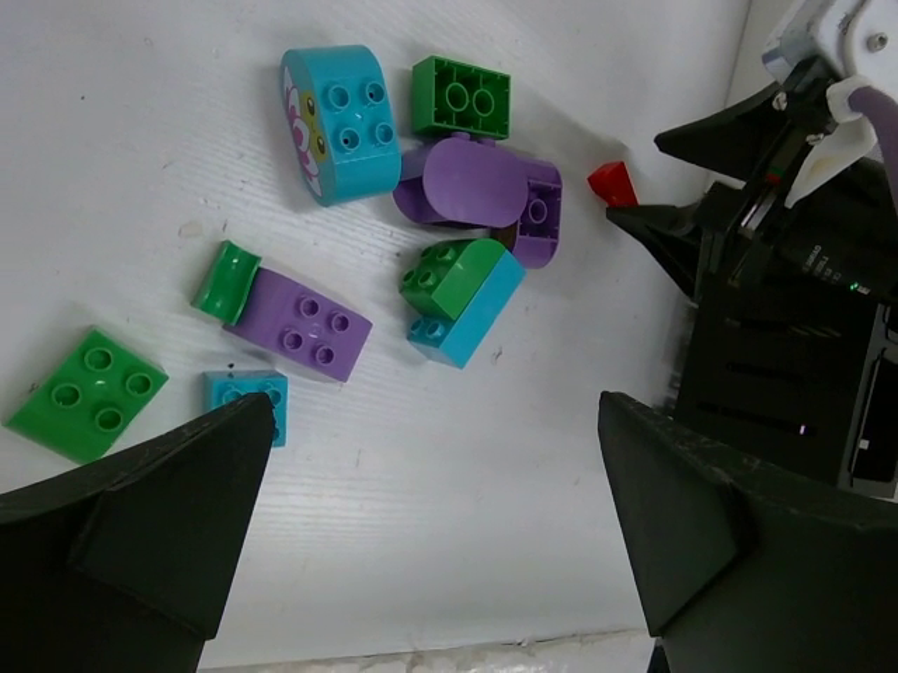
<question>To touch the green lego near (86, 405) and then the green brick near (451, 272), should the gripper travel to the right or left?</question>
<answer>right</answer>
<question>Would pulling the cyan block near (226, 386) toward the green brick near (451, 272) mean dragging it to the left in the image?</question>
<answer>no</answer>
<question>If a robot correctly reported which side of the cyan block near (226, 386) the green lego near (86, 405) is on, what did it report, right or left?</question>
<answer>left</answer>
